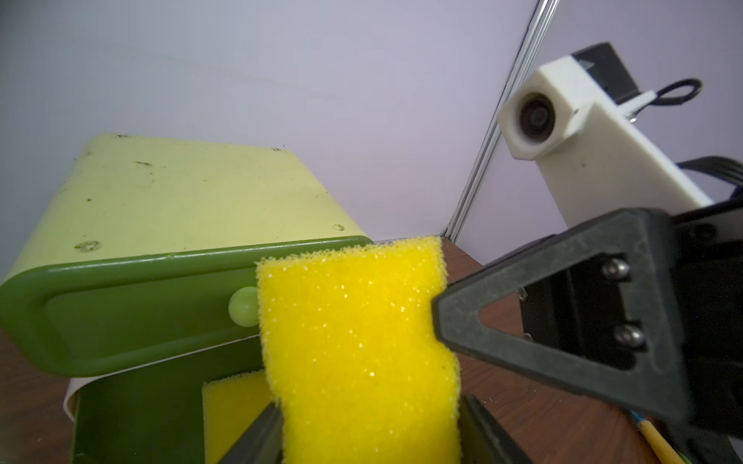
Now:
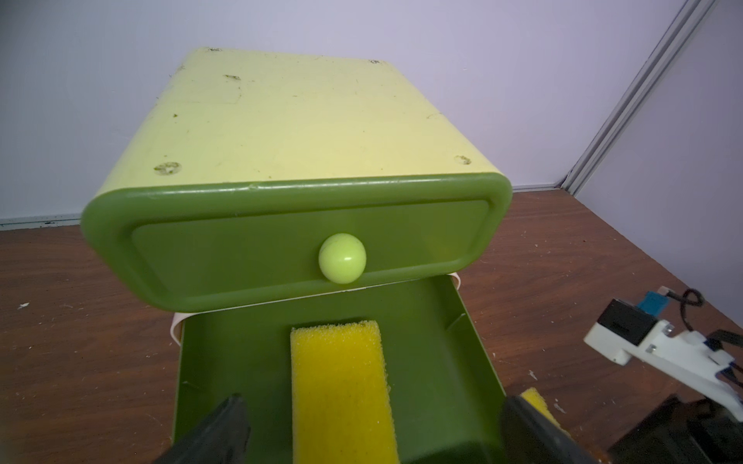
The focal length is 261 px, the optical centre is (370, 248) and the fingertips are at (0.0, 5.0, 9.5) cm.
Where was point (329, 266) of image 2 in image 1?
[238, 313]
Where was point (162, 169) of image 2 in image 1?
[83, 247]
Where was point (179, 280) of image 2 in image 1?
[87, 343]
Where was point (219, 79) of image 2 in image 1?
[131, 165]
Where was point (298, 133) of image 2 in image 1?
[209, 212]
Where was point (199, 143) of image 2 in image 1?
[115, 223]
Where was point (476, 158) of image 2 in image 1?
[348, 226]
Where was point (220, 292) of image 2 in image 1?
[128, 351]
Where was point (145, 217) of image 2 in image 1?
[63, 288]
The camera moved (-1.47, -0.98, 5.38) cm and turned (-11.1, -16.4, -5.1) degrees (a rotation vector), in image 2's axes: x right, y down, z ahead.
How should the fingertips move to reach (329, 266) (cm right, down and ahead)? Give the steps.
Match in image 1: (238, 313)
Lens distortion: small, but non-square pixels can throw off triangulation
Estimated depth ≈ 12.8 cm
Right of the camera = (x − centre x) × depth ÷ focal length = (329 − 370) × 12.8 ÷ 261 = -2.0 cm
Down from the camera = (y − centre y) × depth ÷ focal length = (266 − 248) × 12.8 ÷ 261 = 0.9 cm
From the fingertips = (right, down, depth) − fingertips = (-2.0, 0.9, 12.8) − (0.0, 5.0, 9.5) = (-2.0, -4.1, 3.3) cm
Would closing now pinch that exact spot? no
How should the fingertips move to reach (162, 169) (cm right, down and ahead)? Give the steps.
Match in image 1: (83, 247)
Lens distortion: small
Corrected for the turn = (83, 247) rotated by (11.1, 16.4, 5.1) degrees = (210, 183)
Parallax in x = 210 − 162 = 48 px
Pixels from centre = 210 − 370 = -160 px
Depth = (focal length × move right − pixels from centre × move ahead) ÷ parallax = (261 × (-1.47) − (-160) × 5.38) ÷ 48 = (-383.67 − (-860.8)) ÷ 48 = 477.13 ÷ 48 = 9.9 cm
Right of the camera ≈ -8.0 cm
Down from the camera ≈ -2.8 cm
From the fingertips = (right, down, depth) − fingertips = (-8.0, -2.8, 9.9) − (0.0, 5.0, 9.5) = (-8.0, -7.8, 0.4) cm
Would closing now pinch that exact spot? no
